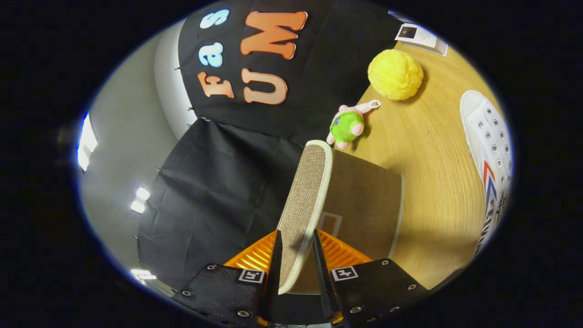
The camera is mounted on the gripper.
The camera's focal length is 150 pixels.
From where this photo was taken, how far away is the point at (310, 108)?
=> about 848 mm
How far is the point at (232, 147) from me, looking through this camera?
=> about 1136 mm
What's the depth to the fuzzy yellow ball?
=> about 181 mm
